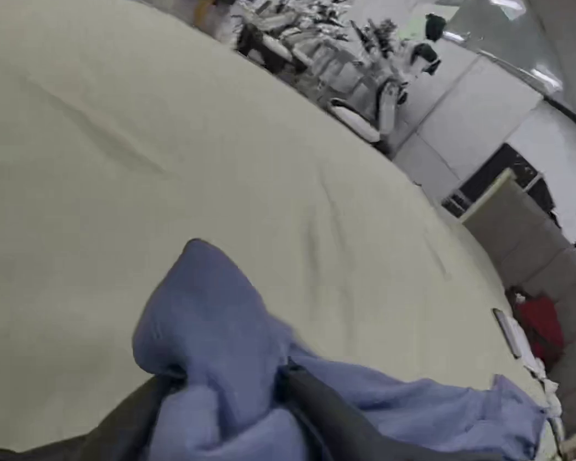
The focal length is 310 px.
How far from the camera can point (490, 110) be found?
2.638 metres

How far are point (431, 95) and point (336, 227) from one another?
12.100 ft

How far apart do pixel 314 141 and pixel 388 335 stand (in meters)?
0.447

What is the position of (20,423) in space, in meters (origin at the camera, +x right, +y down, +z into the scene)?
(-0.110, 0.087, 0.082)

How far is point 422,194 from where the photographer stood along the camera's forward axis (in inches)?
48.01

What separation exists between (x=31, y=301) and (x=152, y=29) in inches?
26.05

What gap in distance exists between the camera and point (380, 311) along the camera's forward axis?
351mm

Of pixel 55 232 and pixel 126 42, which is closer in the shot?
pixel 55 232

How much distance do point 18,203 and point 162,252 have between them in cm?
10.4

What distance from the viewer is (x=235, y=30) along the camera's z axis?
3.328 metres

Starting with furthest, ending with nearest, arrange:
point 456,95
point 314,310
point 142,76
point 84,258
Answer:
point 456,95
point 142,76
point 314,310
point 84,258

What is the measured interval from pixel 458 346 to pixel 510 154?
15.626 ft

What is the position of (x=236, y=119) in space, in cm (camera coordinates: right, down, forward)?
(-7.7, -17.2, 45.6)

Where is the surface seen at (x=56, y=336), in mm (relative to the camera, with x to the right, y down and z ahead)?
(-112, 55, 120)

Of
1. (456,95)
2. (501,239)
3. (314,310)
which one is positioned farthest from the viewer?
(456,95)

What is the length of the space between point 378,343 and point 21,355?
304 millimetres

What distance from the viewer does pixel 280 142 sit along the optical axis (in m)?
0.505

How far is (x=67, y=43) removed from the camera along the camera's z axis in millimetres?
297

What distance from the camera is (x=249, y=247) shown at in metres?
0.271

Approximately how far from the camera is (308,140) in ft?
2.059

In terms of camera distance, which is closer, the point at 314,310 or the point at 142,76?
the point at 314,310

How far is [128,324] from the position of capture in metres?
0.153
